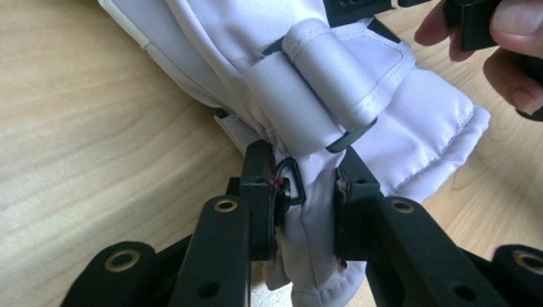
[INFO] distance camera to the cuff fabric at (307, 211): 8.6 centimeters
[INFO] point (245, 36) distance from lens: 8.0 centimeters
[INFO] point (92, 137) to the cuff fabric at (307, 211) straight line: 9.2 centimeters
